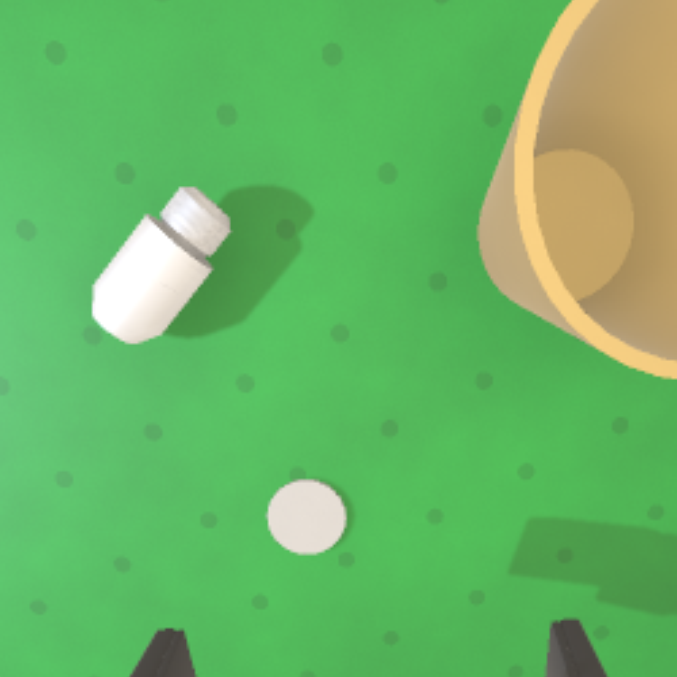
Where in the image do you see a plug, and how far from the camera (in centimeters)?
(161,266), 17.8 centimeters

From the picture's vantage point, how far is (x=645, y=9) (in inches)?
4.72

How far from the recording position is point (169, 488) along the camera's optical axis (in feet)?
0.66

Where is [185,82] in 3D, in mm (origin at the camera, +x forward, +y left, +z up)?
(197, 41, 66)

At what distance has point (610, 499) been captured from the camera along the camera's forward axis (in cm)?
19.5

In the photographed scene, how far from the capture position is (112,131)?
0.651 ft

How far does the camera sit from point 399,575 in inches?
7.83

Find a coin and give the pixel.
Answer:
(307, 515)

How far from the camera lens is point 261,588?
201mm

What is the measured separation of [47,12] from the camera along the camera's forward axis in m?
0.20

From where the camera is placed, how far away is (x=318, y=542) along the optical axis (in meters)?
0.20

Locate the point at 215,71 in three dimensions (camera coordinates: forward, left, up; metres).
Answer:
(0.196, 0.033, 0.069)
